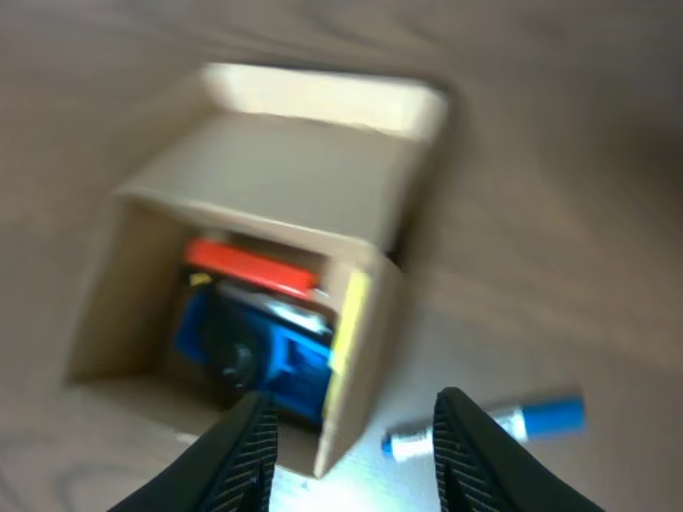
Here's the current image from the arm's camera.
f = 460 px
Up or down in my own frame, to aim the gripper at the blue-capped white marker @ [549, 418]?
The gripper should go down.
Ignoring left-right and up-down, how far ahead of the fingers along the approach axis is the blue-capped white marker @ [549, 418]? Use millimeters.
It's 164 mm.
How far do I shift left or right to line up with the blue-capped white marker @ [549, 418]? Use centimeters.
Probably 13.2 cm to the right.
